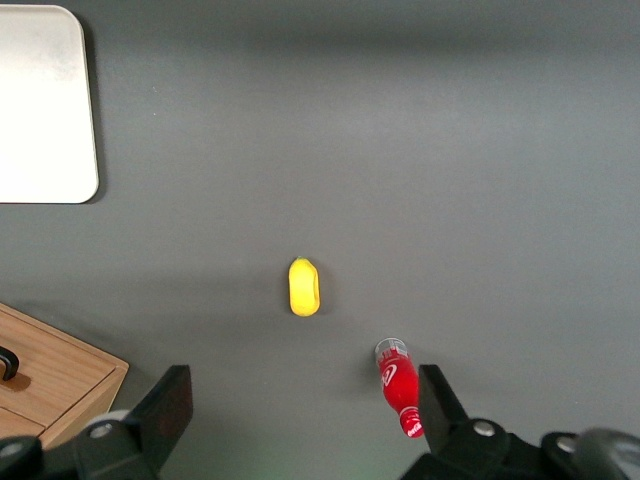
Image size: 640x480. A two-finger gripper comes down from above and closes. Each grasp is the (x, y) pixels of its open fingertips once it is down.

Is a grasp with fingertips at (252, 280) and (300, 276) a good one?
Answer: No

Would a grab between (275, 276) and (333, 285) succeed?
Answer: Yes

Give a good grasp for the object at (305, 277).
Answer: [[284, 286], [324, 285]]

